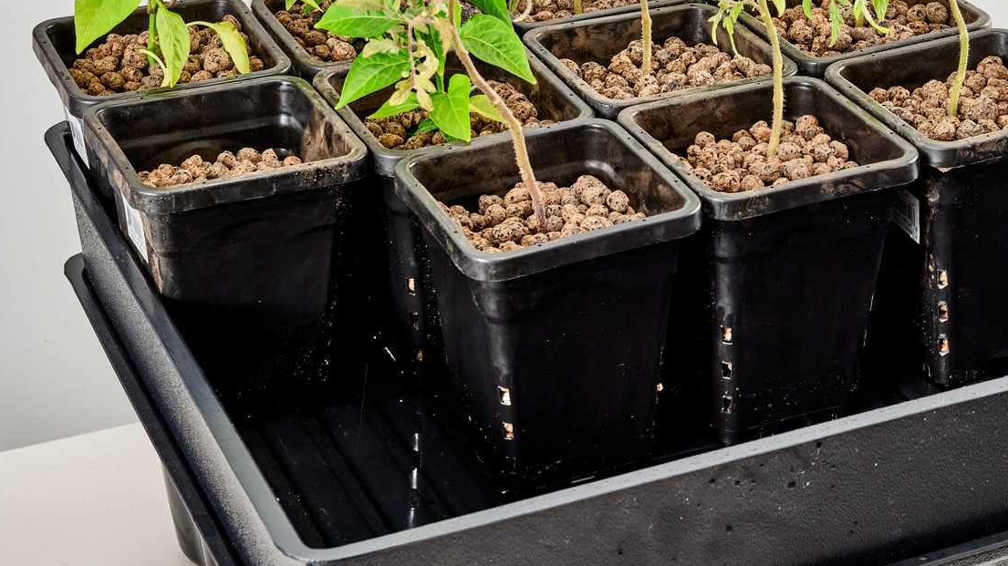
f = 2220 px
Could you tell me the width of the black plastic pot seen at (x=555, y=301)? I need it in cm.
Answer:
11.3 cm
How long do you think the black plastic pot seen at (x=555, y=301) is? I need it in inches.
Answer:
6.7 in
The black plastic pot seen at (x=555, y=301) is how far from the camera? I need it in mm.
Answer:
1052 mm
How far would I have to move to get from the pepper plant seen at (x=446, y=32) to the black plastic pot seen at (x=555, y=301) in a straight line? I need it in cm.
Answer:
13.9 cm
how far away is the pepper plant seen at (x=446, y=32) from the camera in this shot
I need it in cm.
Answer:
103.0 cm
